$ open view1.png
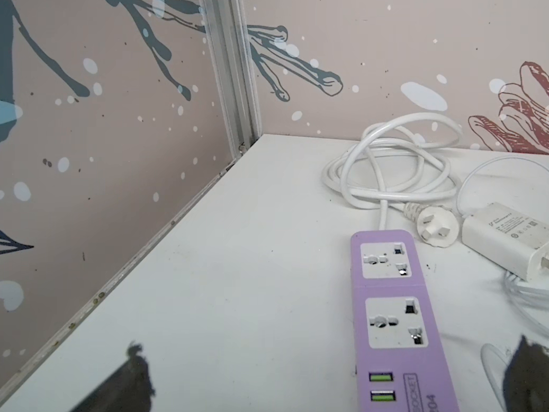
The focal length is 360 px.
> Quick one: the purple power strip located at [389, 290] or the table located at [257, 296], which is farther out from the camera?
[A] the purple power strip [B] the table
[B]
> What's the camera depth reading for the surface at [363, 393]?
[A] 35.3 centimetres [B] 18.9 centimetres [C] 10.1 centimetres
[B]
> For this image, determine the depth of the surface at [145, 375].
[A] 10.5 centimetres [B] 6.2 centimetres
[A]
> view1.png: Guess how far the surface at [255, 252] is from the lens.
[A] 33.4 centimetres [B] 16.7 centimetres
[A]
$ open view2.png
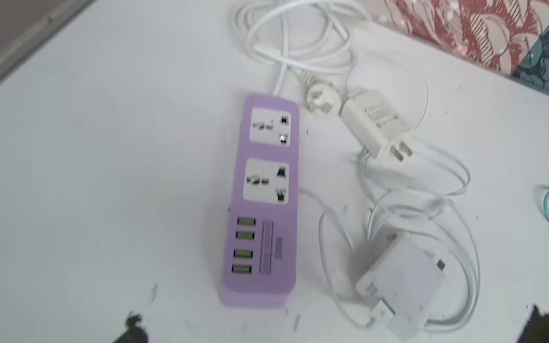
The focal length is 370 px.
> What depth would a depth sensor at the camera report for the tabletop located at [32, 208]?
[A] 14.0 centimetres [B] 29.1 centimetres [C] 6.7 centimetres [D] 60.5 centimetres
[B]
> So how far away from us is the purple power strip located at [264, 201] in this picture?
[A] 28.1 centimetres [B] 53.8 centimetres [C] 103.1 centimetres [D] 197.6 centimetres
[A]
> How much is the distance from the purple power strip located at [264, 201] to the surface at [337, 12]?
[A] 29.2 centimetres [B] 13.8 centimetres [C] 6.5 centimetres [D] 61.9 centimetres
[A]
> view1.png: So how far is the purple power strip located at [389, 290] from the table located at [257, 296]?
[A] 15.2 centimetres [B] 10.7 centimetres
[B]
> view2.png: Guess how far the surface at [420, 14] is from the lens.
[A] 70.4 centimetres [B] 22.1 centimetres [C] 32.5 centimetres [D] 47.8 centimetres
[D]
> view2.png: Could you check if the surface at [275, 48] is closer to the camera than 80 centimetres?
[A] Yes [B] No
[A]
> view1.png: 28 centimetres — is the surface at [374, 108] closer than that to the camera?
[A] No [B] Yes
[A]
